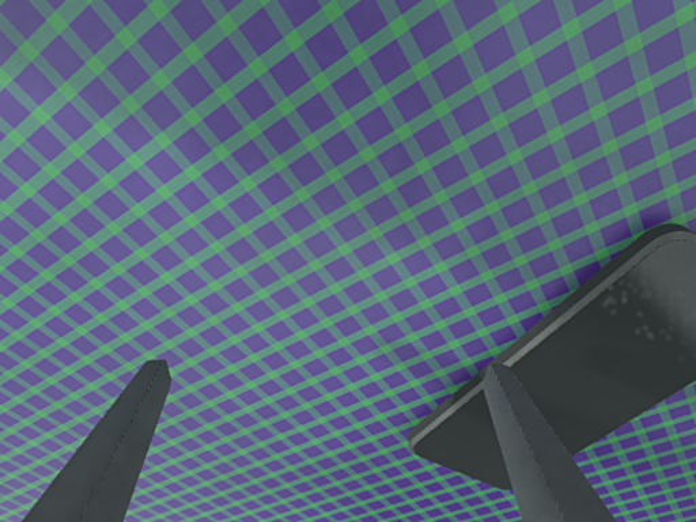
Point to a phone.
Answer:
[585, 359]

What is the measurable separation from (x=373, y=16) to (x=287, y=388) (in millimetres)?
147

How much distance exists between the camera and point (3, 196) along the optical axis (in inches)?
5.53

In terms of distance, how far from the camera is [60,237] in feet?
0.488

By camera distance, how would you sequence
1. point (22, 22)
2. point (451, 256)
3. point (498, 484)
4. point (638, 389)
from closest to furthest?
point (22, 22) → point (451, 256) → point (638, 389) → point (498, 484)

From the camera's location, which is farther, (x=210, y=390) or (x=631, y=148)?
(x=210, y=390)

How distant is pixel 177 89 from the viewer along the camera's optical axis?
0.121 meters

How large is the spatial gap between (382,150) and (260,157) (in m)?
0.037

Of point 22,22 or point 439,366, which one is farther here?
point 439,366

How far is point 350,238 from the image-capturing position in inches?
5.78

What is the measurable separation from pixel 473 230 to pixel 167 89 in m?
0.103

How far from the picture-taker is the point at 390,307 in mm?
164

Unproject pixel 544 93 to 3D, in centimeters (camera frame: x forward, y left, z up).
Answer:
(11.9, -5.4, 4.7)

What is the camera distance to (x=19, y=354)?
182mm

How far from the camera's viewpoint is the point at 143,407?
105mm

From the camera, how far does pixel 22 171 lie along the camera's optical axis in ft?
0.445

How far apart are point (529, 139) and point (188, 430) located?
0.195 meters

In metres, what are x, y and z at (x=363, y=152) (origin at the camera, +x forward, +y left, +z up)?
(0.130, -0.005, 0.033)
